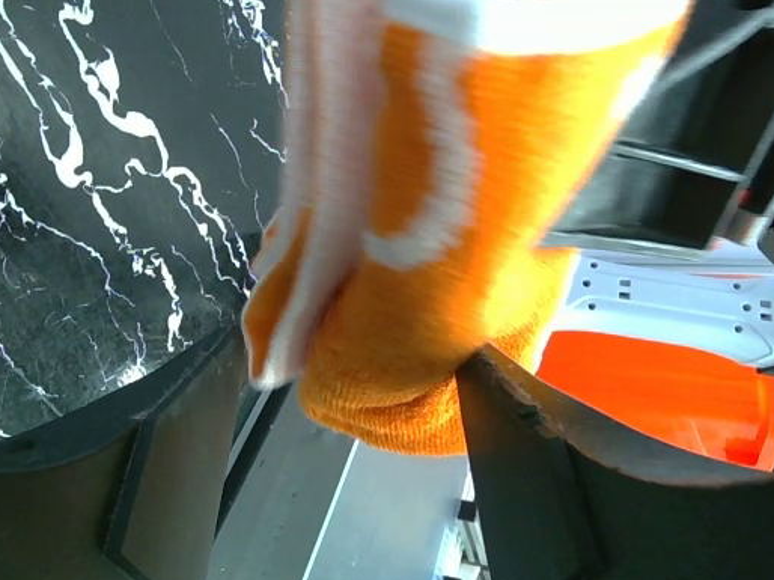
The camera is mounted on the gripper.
| side offset the orange towel seen at (475, 50) (millimetres; positive means right) | 17 |
